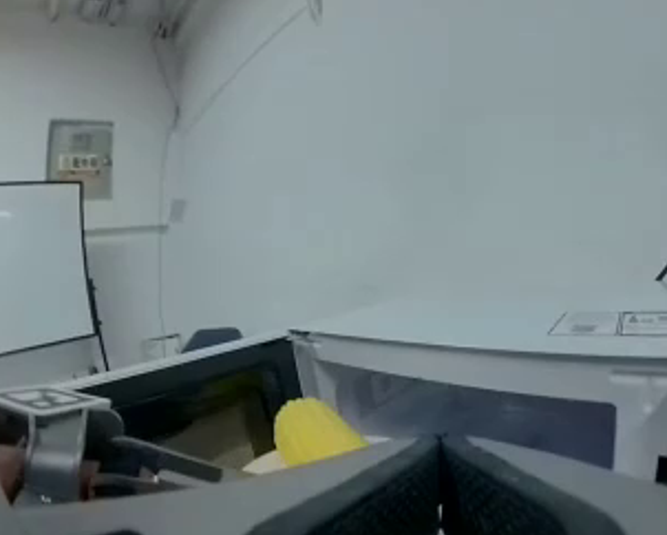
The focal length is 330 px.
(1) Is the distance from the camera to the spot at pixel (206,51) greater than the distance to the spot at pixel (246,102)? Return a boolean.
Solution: true
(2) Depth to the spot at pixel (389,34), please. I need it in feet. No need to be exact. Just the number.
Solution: 3
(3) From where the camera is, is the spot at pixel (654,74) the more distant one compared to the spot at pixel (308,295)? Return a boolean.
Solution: false
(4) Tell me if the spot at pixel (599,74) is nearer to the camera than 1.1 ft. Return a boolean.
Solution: false
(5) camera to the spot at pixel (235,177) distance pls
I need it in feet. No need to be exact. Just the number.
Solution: 5
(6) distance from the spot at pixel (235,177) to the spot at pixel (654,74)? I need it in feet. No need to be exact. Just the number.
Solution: 5
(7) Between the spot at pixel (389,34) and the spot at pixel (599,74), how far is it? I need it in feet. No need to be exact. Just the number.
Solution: 2
